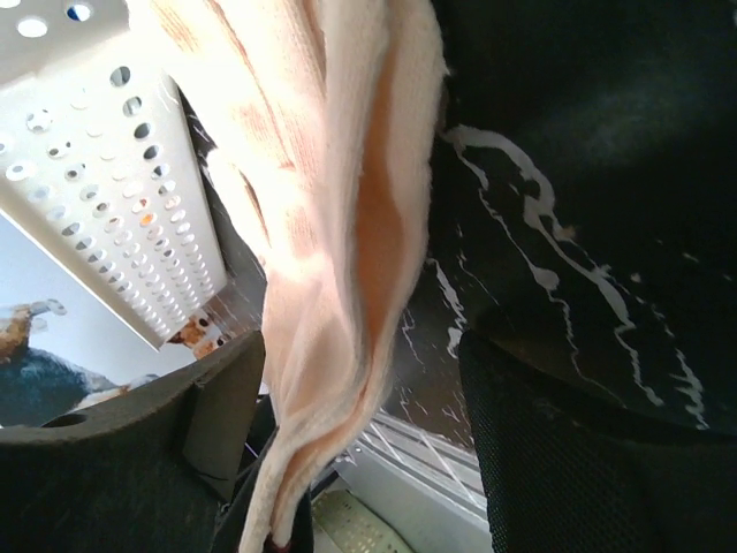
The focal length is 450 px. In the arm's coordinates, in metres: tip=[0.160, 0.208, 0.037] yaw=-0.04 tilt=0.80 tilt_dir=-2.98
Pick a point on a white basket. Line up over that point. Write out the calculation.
White basket: pixel (100, 184)
Where the gripper would land: (361, 340)
Offset right in the picture ≈ -0.133 m
Offset up in the picture ≈ -0.004 m
Picture right, in the arm's axes = (cos(yaw), sin(yaw)) = (cos(-0.04), sin(-0.04)) = (0.999, -0.040)
Picture up, in the arm's axes = (-sin(yaw), cos(yaw)) = (0.040, 0.999)
Move = offset right × picture right + offset up × picture up = -0.133 × (0.999, -0.040) + (-0.004) × (0.040, 0.999) = (-0.133, 0.001) m
New position = tip + move = (0.160, 0.208) + (-0.133, 0.001) = (0.027, 0.209) m
Distance to move = √((-0.133)² + 0.001²) = 0.133 m
Lined up before moving (within 0.02 m)? 0.133 ≥ 0.02, so no
